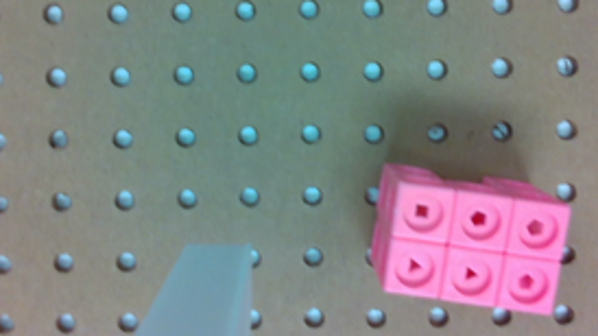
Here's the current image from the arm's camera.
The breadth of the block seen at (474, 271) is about 0.02 m.
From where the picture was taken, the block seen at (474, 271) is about 0.23 m away.
